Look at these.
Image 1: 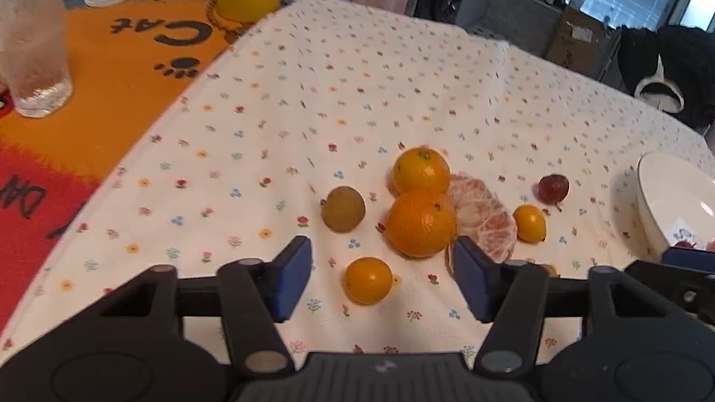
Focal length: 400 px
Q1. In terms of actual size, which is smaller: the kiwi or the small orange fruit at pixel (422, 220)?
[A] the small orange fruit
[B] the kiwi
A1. B

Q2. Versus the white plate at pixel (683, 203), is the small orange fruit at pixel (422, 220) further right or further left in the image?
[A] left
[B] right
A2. A

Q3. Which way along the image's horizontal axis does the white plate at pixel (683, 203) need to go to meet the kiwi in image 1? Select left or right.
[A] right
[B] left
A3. B

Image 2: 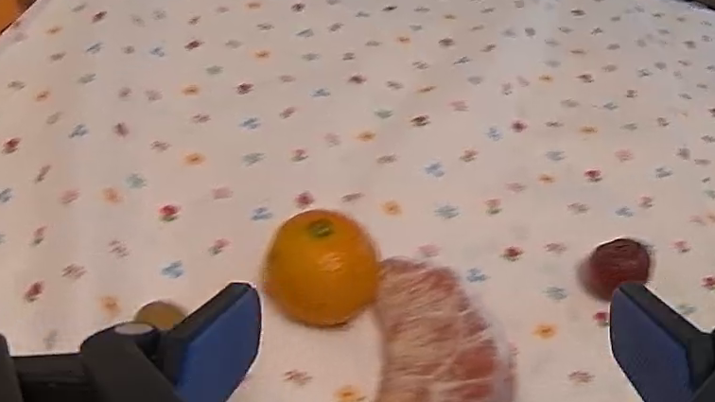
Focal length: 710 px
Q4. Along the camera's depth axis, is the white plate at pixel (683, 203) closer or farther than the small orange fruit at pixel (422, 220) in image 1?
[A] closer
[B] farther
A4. B

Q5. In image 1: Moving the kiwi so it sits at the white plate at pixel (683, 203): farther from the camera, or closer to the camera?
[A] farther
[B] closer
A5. A

